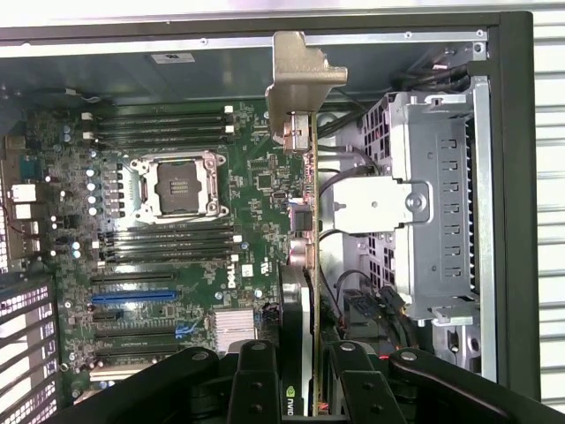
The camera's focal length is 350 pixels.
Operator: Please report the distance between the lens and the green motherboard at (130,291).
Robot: ~14.9 in
